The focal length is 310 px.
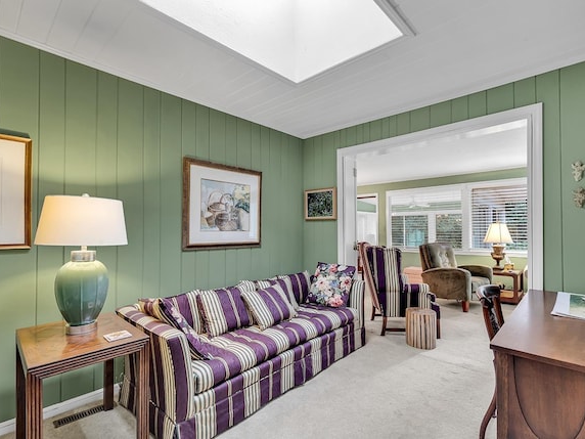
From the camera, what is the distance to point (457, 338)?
11.3 feet

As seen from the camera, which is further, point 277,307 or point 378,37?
point 277,307

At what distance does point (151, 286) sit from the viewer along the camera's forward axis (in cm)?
260

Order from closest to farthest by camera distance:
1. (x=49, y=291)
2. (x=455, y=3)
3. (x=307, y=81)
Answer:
1. (x=455, y=3)
2. (x=49, y=291)
3. (x=307, y=81)

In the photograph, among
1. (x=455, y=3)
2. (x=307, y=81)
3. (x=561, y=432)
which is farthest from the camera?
(x=307, y=81)

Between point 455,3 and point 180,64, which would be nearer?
point 455,3

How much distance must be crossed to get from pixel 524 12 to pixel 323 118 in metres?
1.95

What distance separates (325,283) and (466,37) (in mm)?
2356

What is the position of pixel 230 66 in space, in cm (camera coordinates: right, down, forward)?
(-46, -115, 234)

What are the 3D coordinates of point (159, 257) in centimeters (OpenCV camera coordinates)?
(-113, 32, 264)

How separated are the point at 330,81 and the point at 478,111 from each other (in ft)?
4.43

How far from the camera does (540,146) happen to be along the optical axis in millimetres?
2444

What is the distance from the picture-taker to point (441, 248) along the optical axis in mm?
5340

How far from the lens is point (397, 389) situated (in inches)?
92.8

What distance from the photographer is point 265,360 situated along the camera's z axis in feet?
7.18

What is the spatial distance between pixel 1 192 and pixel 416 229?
7.09 m

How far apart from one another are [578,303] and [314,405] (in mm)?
1733

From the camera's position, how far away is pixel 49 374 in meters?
1.39

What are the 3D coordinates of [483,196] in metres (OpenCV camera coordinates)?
(3.78, -0.45, 6.21)

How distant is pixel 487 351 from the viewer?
307cm

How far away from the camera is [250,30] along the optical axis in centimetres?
222

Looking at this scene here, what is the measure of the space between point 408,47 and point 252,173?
1907 millimetres

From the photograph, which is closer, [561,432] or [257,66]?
[561,432]
